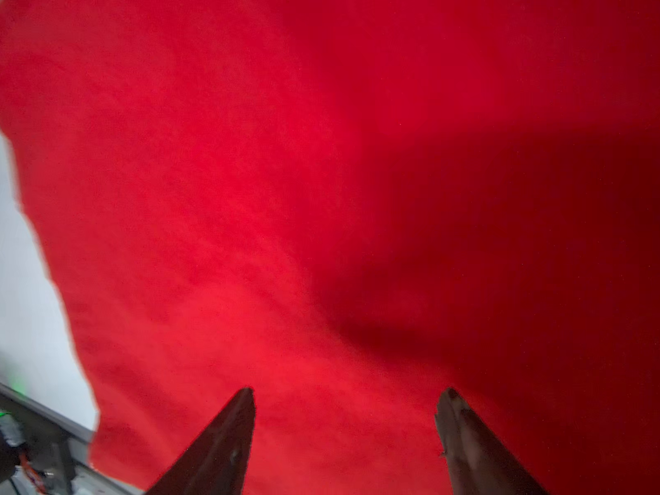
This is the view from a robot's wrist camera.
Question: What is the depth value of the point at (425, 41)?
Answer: That's 3.3 in.

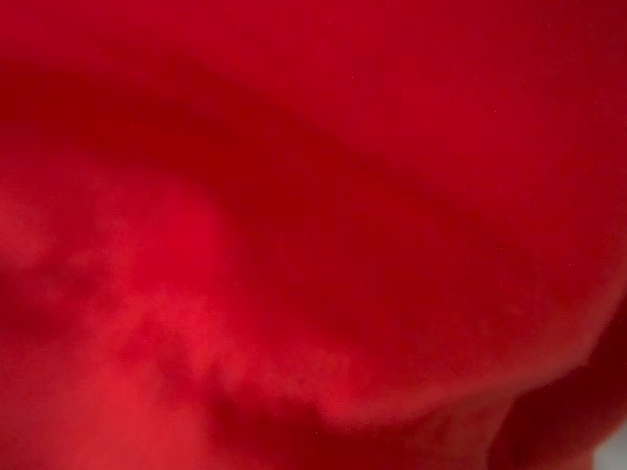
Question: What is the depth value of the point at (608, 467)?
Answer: That's 5.0 in.

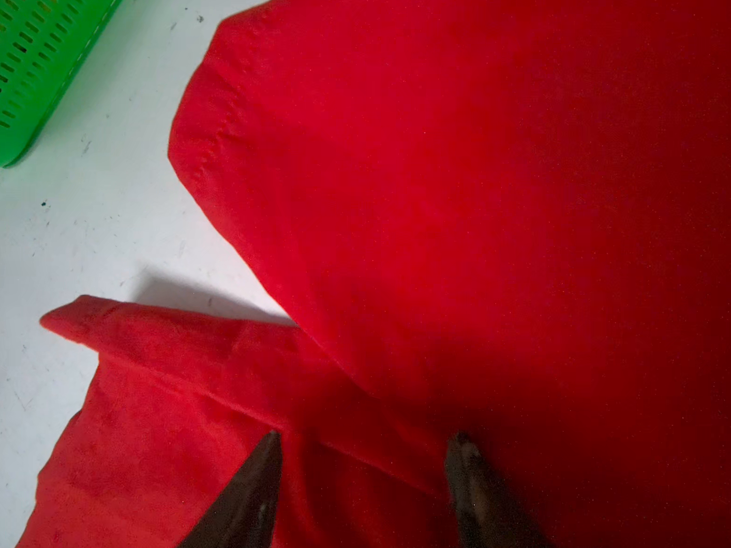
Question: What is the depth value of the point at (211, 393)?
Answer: That's 4.8 in.

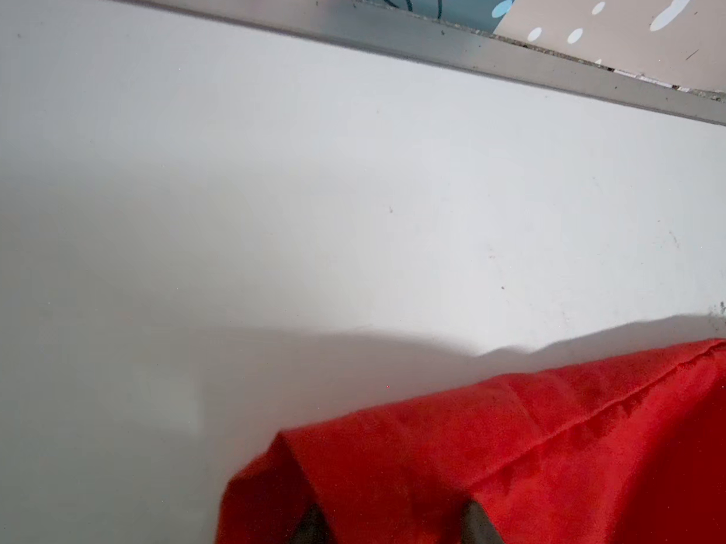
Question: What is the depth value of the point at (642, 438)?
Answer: That's 5.4 in.

